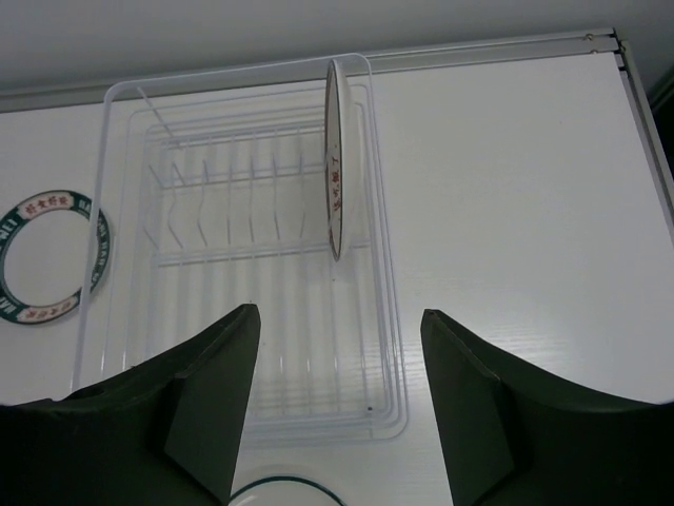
How much distance lies between the surface at <336, 365> and the surface at <151, 217>, point to point in cm? Just the number.
31.3
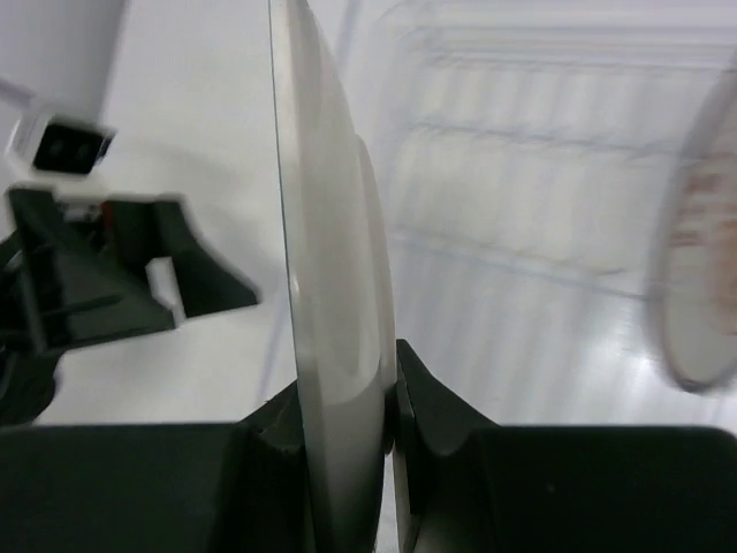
How much distance lies between the surface at <30, 525> and the surface at <601, 324>, point to point in cm? Just the number.
36.9
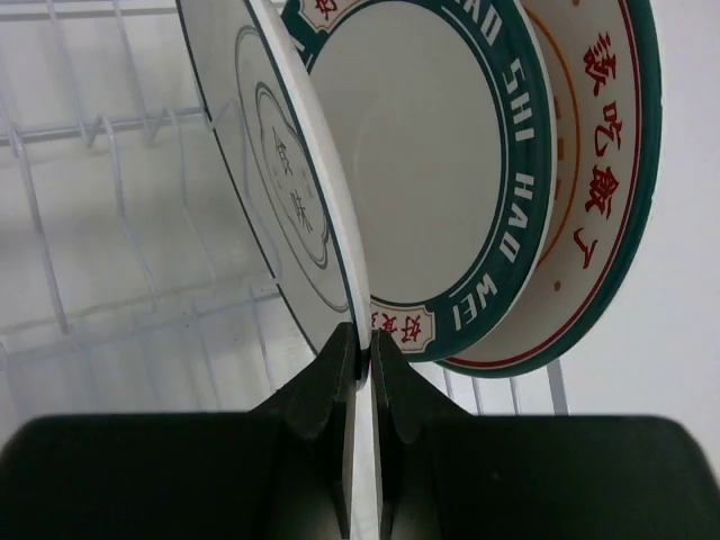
How much distance lies between the surface at <611, 134> and the surface at <450, 281>, point to point in cm? Just the number.
8.4
